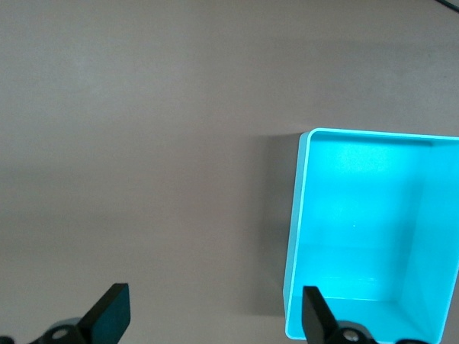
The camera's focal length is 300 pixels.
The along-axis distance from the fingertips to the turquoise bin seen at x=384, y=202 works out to 34.2 cm.
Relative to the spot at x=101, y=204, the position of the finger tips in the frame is lower.
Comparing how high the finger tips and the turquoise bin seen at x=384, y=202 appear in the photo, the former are lower.
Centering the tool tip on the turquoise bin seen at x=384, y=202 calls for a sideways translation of 26.7 cm right.
